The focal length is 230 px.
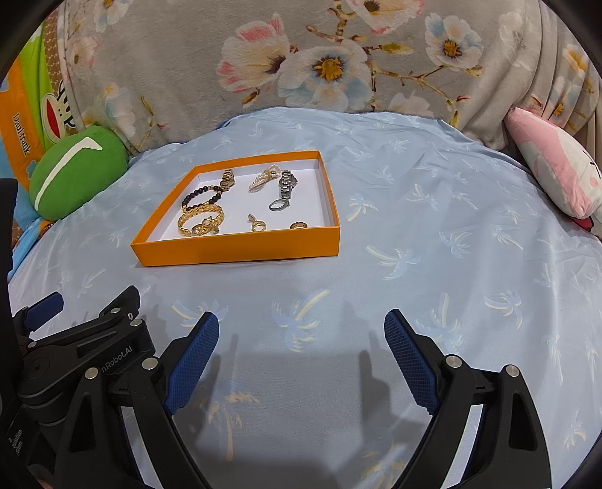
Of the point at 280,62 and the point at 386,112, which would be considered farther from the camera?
the point at 386,112

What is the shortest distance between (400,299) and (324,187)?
168mm

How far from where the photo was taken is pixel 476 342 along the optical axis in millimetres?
126

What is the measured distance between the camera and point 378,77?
0.407 metres

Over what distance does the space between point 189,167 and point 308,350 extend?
42.3 cm

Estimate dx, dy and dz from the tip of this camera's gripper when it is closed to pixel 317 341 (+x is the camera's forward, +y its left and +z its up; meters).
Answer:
(0.017, -0.009, -0.022)

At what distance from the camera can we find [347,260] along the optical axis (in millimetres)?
200

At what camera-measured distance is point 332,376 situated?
12.7 cm

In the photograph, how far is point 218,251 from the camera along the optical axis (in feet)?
0.648

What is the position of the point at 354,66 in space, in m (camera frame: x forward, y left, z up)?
(0.388, -0.116, 0.419)

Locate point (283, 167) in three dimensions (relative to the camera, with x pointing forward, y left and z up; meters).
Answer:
(0.348, 0.030, 0.134)

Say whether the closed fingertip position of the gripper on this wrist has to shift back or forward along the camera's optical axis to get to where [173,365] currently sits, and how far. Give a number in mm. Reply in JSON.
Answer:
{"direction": "back", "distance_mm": 63}

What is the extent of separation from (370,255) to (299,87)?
1.516ft

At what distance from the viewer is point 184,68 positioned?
1.216 ft

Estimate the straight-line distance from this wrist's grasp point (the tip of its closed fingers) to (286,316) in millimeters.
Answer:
37

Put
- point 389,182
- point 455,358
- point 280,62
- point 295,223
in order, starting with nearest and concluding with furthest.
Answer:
1. point 455,358
2. point 295,223
3. point 389,182
4. point 280,62

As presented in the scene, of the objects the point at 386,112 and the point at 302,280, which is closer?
the point at 302,280

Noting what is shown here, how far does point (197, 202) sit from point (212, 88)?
1.177 ft

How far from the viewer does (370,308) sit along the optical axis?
16.2 centimetres

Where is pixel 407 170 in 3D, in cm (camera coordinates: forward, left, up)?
(32.7, -16.7, 13.1)

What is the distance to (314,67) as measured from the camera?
397mm

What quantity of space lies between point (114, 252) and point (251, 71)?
0.467 metres

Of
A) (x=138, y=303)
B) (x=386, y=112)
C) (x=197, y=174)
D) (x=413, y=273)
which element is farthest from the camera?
(x=386, y=112)

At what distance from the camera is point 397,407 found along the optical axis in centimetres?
10.6

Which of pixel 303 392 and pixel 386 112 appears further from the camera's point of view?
pixel 386 112

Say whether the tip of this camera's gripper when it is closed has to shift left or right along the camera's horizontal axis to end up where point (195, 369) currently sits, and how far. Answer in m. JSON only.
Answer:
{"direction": "left", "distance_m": 0.044}

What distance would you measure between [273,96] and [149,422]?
59.9 cm
